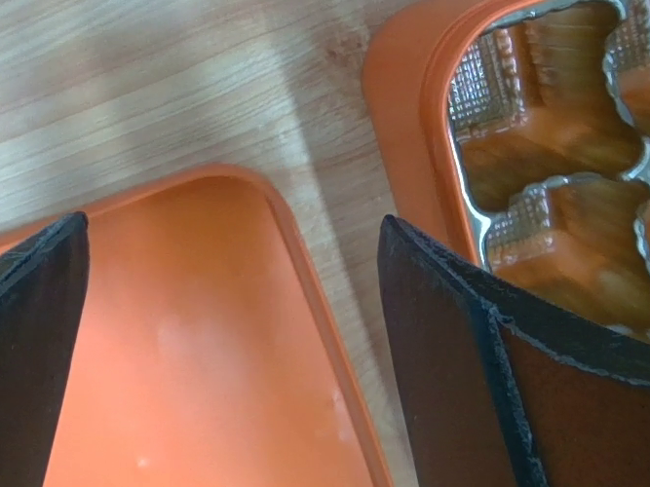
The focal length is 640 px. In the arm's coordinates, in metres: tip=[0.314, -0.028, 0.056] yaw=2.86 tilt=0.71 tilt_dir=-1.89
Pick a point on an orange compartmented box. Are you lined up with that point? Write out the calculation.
Orange compartmented box: pixel (611, 93)
Where the gripper would land if it went straight down: (230, 192)
Gap right in the picture ≈ 0.089 m
Gap up in the picture ≈ 0.034 m
Picture right, in the arm's axes = (cos(yaw), sin(yaw)) = (cos(2.86), sin(2.86)) = (-0.961, 0.278)
Picture up, in the arm's axes = (-sin(yaw), cos(yaw)) = (-0.278, -0.961)
Move = gap right · picture right + gap up · picture up = 0.089 · (-0.961, 0.278) + 0.034 · (-0.278, -0.961) = (-0.095, -0.008) m
Target = tip + move = (0.314, -0.028) + (-0.095, -0.008) = (0.219, -0.036) m
Distance to move = √((-0.095)² + (-0.008)²) = 0.095 m
Lined up (within 0.02 m)? 0.095 ≥ 0.02, so no
